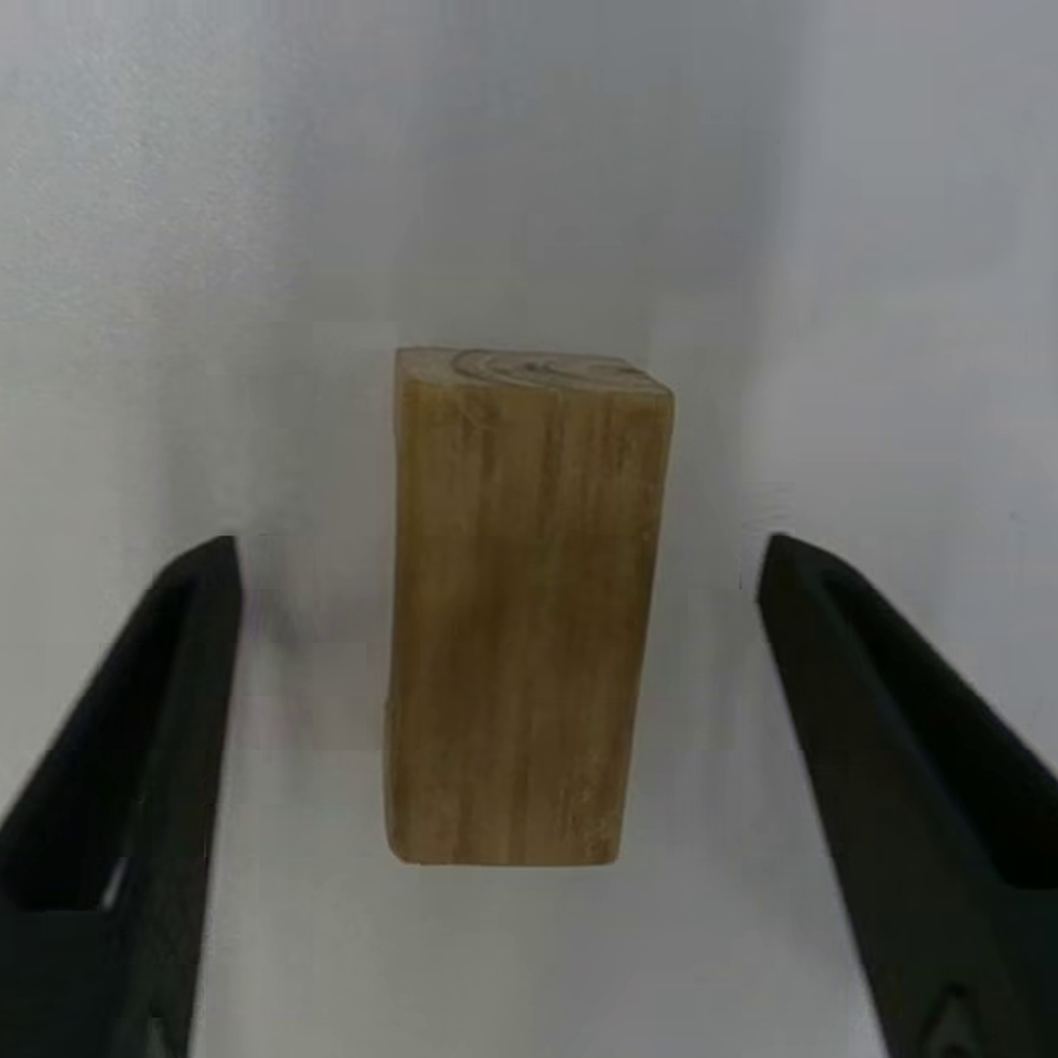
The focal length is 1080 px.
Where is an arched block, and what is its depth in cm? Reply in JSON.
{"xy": [528, 605], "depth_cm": 11.8}
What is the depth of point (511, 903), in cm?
16.9
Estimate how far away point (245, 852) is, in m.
0.161
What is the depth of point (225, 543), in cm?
13.0
